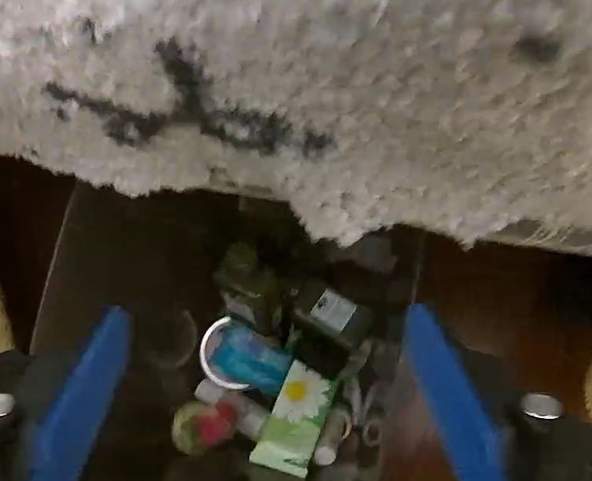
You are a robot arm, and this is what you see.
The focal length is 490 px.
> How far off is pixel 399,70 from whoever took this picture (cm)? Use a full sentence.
The depth of pixel 399,70 is 9.1cm.
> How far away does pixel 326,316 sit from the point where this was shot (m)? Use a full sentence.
Along the camera's viewing axis, pixel 326,316 is 0.394m out.
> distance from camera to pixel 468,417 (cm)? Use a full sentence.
The distance from the camera to pixel 468,417 is 8.5cm.
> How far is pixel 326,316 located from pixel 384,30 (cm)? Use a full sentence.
The straight-line distance between pixel 326,316 and pixel 384,30 is 32.8cm.
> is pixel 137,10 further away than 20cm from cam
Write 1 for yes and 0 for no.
0
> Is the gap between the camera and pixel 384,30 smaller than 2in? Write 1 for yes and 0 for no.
0
